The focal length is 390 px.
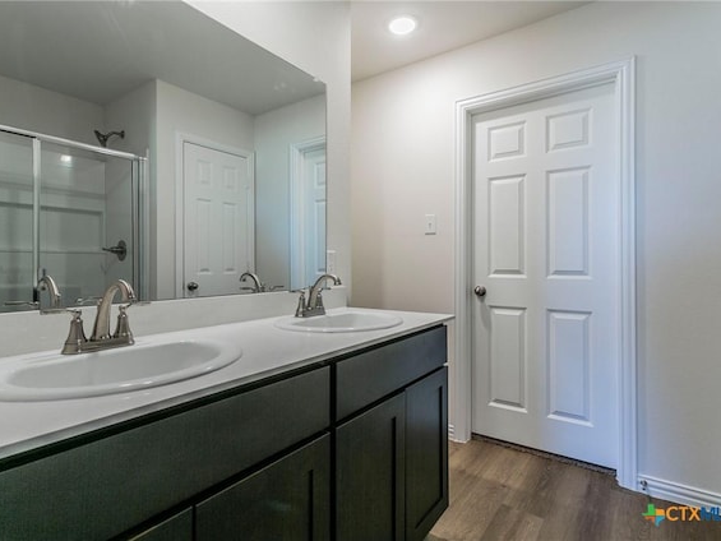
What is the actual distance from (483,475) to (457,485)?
0.57ft

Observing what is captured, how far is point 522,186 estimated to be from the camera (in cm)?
221

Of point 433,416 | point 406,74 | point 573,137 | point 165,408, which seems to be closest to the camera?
point 165,408

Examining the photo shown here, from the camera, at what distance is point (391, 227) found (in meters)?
2.55

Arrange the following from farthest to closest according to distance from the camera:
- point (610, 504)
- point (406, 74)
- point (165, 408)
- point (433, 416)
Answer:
1. point (406, 74)
2. point (610, 504)
3. point (433, 416)
4. point (165, 408)

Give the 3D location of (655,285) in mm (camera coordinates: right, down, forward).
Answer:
(1300, 64, 1803)

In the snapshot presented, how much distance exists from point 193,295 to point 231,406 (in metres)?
0.66

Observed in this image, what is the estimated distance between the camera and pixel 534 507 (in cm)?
173

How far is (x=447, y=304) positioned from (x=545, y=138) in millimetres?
1042

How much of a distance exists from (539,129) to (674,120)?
576 millimetres

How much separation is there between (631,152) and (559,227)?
453mm

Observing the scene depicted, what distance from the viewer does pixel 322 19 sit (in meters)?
1.80

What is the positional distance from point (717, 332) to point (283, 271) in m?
1.80

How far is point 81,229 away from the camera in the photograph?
1.00 m

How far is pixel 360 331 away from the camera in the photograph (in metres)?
1.25

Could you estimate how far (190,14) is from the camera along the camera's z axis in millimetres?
1262

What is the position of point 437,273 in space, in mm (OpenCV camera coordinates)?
(456, 18, 2390)

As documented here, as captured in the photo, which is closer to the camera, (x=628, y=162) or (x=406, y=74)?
(x=628, y=162)

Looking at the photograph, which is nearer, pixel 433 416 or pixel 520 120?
pixel 433 416

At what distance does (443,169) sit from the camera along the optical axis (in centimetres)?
236

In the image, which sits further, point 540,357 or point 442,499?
point 540,357

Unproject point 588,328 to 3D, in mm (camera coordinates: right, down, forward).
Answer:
(1155, 294, 2053)

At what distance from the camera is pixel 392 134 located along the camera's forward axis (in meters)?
2.55
